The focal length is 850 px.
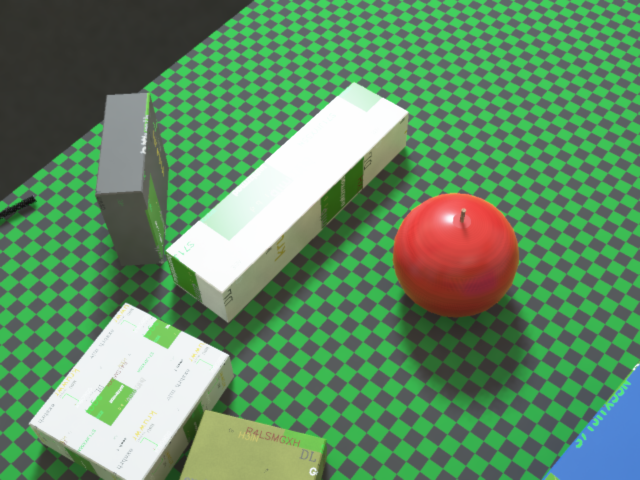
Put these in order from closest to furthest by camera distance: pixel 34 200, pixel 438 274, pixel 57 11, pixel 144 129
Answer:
pixel 438 274, pixel 144 129, pixel 34 200, pixel 57 11

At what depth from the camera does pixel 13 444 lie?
0.490 m

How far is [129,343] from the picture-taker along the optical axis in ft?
1.621

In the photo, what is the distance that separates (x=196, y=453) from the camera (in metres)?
0.456

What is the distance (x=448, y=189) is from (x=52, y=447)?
0.306 metres

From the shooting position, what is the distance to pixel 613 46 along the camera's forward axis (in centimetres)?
67.3

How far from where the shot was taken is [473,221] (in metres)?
0.489

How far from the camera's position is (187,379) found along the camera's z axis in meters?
0.480

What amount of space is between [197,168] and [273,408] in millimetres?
195

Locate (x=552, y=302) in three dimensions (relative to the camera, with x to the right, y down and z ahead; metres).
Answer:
(0.147, 0.039, 0.537)

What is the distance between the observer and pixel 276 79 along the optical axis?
65.9 centimetres

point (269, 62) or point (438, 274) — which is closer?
point (438, 274)

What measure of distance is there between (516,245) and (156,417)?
229 millimetres

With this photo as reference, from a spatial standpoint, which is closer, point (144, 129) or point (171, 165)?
point (144, 129)

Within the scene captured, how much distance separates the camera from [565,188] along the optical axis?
1.938 ft

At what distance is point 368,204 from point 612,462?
0.824 feet

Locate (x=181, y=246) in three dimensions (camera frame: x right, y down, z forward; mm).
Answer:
(-85, 4, 524)
